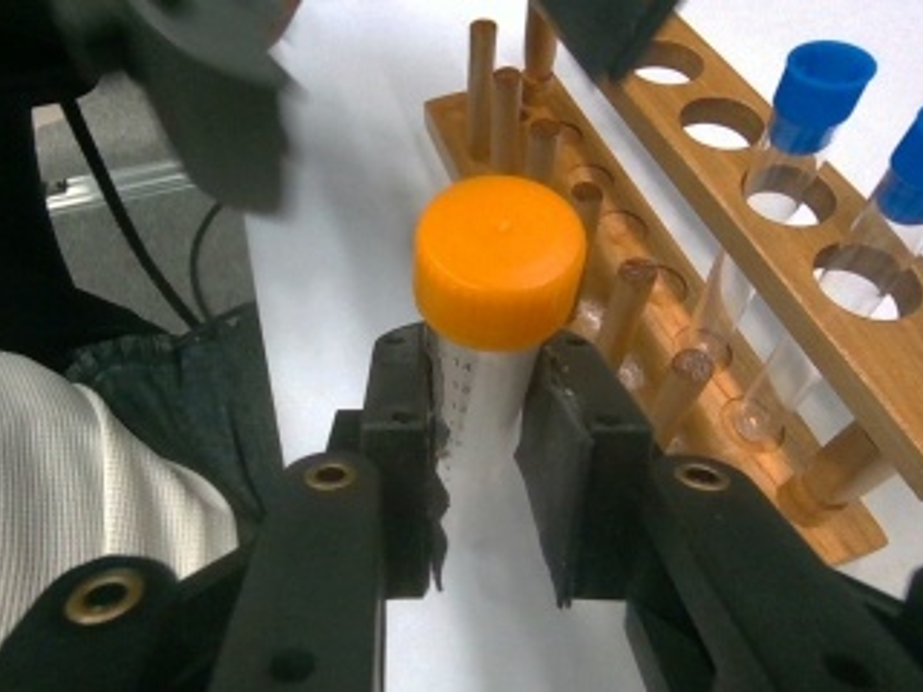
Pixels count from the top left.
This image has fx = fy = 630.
Could you tell me whether the orange cap would fit into a gap 3.1 centimetres wide?
yes
